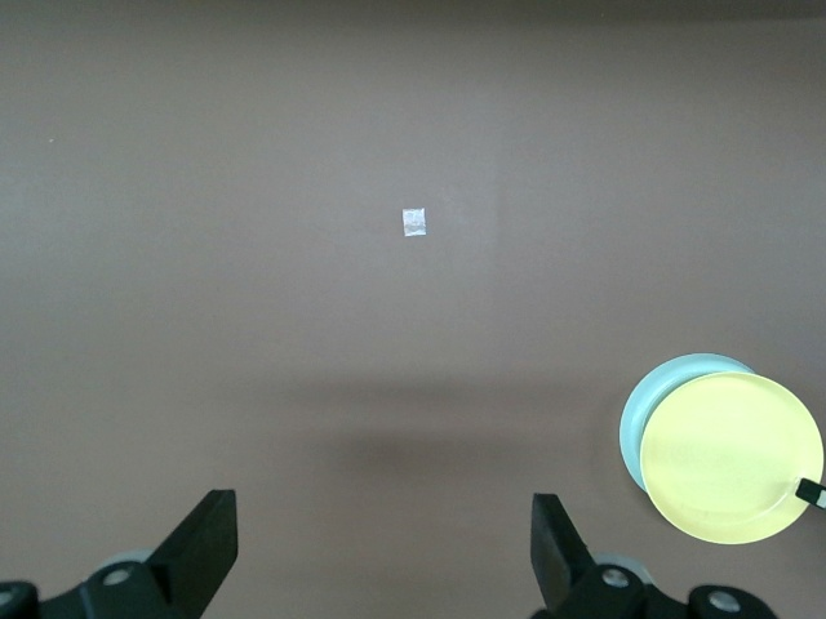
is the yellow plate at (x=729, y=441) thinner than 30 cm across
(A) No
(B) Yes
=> B
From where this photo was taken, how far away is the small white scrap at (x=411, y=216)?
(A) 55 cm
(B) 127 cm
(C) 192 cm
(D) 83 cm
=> A
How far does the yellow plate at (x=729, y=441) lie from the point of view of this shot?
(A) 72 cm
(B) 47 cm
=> B
